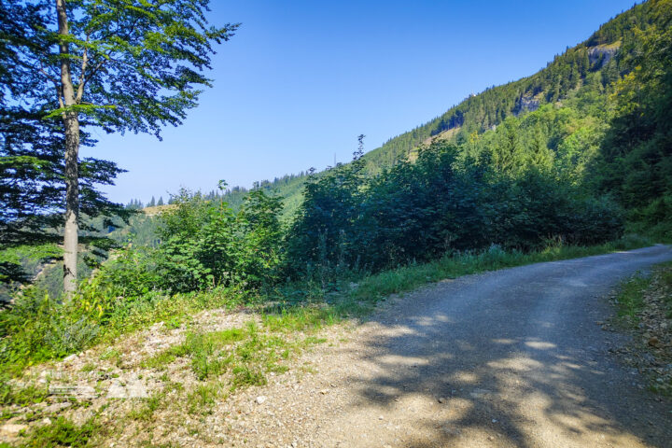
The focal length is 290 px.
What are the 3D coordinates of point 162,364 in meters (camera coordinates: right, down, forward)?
(-2.64, 2.14, 4.42)

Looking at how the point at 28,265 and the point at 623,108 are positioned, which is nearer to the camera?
the point at 28,265

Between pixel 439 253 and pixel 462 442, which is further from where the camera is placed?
pixel 439 253

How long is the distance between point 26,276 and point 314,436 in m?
10.2

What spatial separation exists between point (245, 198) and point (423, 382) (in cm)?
900

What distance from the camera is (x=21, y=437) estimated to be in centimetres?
299

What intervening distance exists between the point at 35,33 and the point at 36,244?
5796mm

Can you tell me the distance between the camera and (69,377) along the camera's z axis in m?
4.09

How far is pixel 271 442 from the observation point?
2.90 metres

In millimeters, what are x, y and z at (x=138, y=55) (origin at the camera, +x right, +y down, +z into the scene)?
(-5037, -4299, 7398)

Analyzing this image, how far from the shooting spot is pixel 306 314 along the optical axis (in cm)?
605

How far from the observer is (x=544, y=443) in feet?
8.67

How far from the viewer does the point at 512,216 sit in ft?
42.7

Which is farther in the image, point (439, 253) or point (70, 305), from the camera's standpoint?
point (439, 253)

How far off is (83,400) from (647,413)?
639cm

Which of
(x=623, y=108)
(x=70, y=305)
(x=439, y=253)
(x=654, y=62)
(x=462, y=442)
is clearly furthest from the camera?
(x=623, y=108)

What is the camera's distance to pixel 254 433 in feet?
9.96

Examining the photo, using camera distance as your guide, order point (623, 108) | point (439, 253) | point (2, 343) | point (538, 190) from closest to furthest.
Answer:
point (2, 343) < point (439, 253) < point (538, 190) < point (623, 108)

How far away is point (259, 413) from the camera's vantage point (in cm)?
333

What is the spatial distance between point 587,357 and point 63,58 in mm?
13114

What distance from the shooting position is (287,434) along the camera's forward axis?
3008 millimetres

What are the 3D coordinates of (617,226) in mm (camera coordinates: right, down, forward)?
(15726, 130, 16203)

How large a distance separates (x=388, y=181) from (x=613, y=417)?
1010cm
